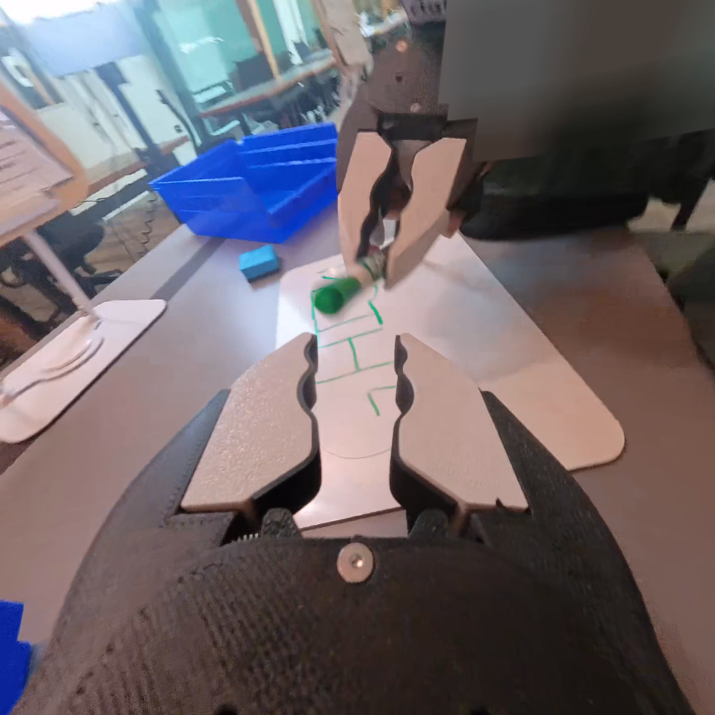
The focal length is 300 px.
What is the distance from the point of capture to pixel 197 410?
0.277 metres

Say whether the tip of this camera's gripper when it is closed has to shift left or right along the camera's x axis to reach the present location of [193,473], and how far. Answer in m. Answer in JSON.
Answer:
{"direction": "left", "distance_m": 0.037}

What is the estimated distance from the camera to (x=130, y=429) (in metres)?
0.281

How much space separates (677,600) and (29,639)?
34.8 cm

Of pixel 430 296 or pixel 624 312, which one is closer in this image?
pixel 624 312

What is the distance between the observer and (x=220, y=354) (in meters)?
0.325

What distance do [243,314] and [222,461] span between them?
1.063 ft

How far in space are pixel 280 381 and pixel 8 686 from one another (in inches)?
8.92

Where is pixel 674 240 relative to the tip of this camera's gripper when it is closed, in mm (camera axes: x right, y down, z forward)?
(301, -103, 140)

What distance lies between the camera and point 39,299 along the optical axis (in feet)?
8.852

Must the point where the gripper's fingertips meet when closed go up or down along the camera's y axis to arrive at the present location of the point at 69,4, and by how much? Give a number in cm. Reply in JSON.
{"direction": "up", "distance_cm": 59.8}

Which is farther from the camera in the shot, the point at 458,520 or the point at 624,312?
the point at 624,312

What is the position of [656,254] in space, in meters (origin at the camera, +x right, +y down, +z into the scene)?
(0.271, -0.093, 0.272)

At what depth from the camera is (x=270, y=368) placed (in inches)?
4.03

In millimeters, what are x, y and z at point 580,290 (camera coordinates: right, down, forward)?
(193, -58, 260)

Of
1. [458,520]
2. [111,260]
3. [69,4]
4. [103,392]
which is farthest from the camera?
[111,260]

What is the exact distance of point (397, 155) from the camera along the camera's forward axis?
0.203 metres

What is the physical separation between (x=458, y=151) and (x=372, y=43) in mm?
1271

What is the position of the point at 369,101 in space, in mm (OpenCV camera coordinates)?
(7, -159, 186)

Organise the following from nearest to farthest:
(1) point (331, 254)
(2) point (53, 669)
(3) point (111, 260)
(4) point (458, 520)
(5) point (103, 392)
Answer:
(2) point (53, 669) < (4) point (458, 520) < (5) point (103, 392) < (1) point (331, 254) < (3) point (111, 260)

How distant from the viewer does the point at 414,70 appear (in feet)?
0.585

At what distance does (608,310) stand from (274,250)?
422mm

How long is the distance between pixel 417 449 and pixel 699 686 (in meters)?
0.160

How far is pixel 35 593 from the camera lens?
0.655 ft

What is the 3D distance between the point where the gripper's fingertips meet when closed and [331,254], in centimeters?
30.0

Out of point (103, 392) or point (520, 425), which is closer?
point (520, 425)

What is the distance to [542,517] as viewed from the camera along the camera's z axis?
0.061m
